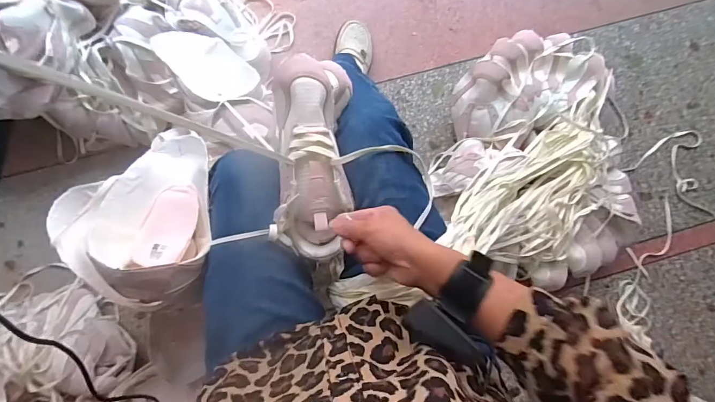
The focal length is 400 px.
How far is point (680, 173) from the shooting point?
1.14m

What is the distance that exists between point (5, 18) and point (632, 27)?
1475 millimetres

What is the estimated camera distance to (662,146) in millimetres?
1122

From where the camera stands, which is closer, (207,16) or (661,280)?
(207,16)

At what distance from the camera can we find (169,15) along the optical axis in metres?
0.87

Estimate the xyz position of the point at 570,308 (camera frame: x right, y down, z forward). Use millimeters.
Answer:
(181, 92, 338)

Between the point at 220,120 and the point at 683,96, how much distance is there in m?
1.30

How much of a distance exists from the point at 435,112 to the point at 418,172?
510mm

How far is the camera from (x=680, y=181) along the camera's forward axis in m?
1.13

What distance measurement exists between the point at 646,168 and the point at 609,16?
1.441 feet

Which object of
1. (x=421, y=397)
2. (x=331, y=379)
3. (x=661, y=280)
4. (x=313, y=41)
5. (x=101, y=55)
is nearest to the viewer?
(x=421, y=397)

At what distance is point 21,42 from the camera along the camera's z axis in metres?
0.69

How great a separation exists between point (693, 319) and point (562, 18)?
90.3 cm

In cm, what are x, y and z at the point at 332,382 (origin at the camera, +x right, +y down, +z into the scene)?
(-2.1, 15.1, 32.9)

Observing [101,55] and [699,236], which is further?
[699,236]

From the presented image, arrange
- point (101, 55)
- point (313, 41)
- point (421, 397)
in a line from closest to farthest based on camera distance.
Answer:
1. point (421, 397)
2. point (101, 55)
3. point (313, 41)

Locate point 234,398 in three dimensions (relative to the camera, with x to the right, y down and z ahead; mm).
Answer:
(-111, 177, 356)

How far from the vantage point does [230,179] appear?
507 mm

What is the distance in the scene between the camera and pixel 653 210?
1.08 m

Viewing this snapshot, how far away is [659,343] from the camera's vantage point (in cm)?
108.2

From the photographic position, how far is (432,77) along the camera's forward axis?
3.311 feet

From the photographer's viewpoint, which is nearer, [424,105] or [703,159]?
[424,105]

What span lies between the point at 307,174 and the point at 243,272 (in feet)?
0.47
